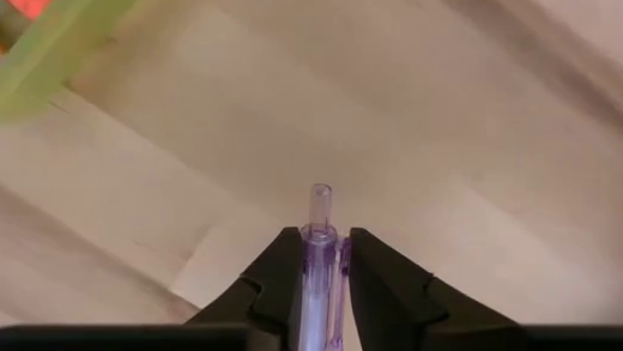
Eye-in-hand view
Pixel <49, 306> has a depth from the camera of 5.6 in.
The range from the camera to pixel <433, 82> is 4.6 in.
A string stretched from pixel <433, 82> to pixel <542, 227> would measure 2.5 in.
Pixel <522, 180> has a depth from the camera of 5.1 in.
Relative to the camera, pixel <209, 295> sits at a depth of 5.6 in.
